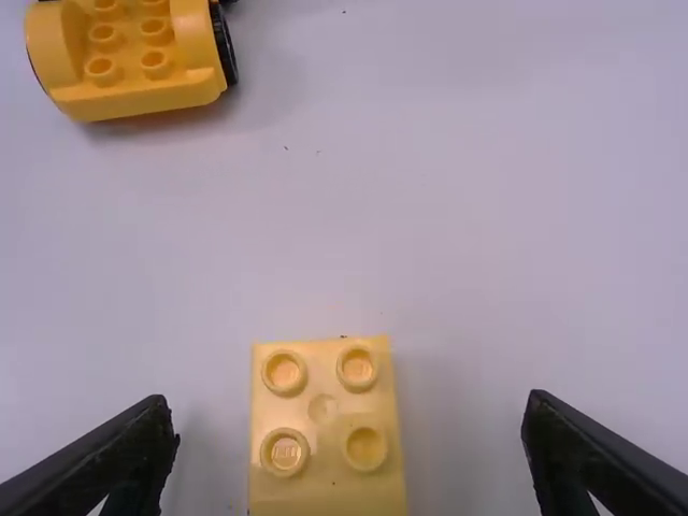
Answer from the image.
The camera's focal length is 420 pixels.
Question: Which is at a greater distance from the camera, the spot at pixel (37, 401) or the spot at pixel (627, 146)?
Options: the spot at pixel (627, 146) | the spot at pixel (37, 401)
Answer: the spot at pixel (627, 146)

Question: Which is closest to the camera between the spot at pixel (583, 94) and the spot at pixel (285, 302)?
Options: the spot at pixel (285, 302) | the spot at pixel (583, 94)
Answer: the spot at pixel (285, 302)

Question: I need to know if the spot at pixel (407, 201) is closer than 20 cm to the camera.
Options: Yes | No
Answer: Yes

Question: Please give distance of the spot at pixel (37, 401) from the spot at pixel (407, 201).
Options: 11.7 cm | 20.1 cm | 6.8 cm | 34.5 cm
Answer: 11.7 cm

